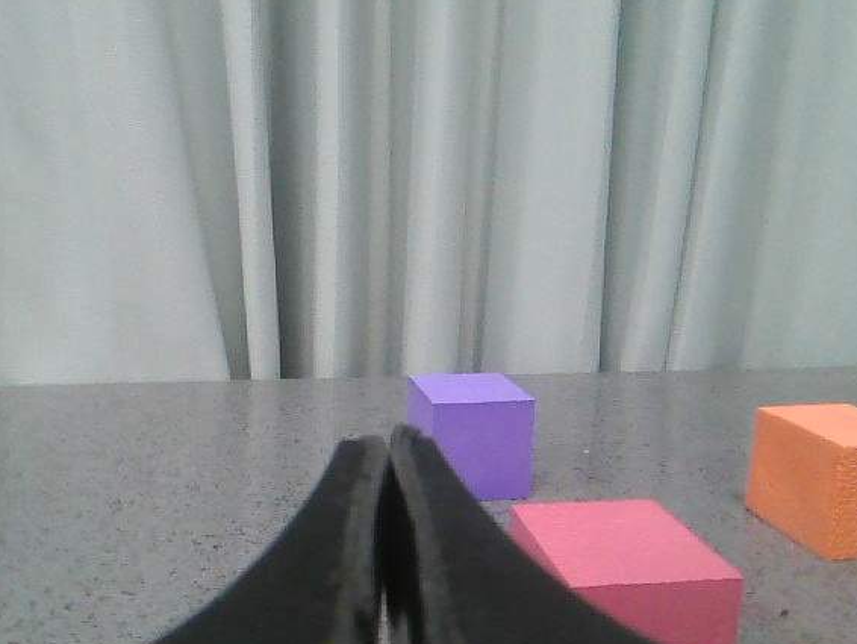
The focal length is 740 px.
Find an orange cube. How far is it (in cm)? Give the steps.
Position in the image: (815, 478)
Opposite edges: (806, 403), (806, 547)
Span in pixels = 547 - 403 = 144 px
Real span ≈ 7.9 cm
Depth = focal length × real span / span in pixels = 740 × 7.9 / 144 = 40.6 cm
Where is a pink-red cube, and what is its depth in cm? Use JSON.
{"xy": [633, 573], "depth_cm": 24.3}
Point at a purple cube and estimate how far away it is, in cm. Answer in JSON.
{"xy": [474, 432], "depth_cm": 42.0}
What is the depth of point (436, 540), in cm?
8.5
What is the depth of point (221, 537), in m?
0.382
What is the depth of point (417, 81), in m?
0.666
